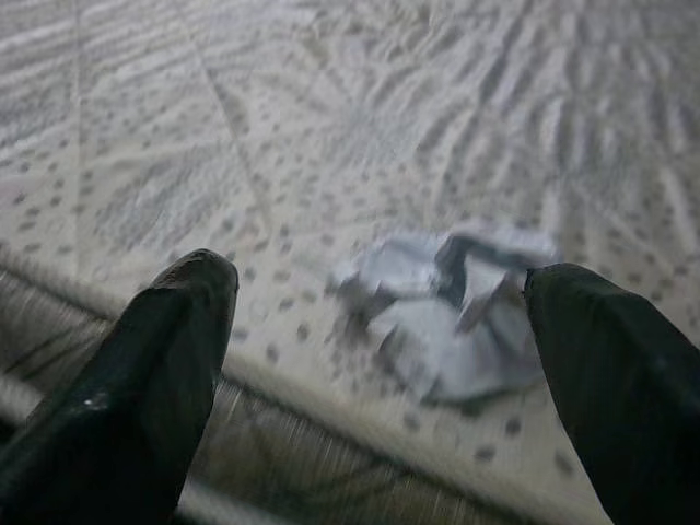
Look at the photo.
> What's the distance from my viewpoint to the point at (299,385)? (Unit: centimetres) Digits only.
18.1
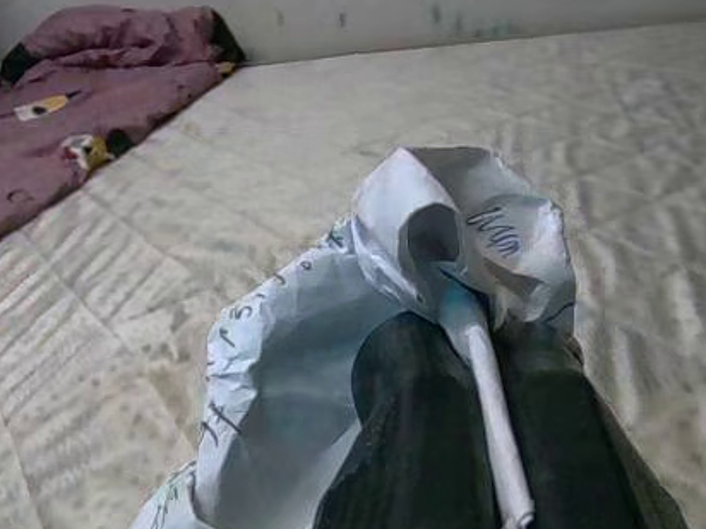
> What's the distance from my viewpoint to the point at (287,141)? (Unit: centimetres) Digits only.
96.8
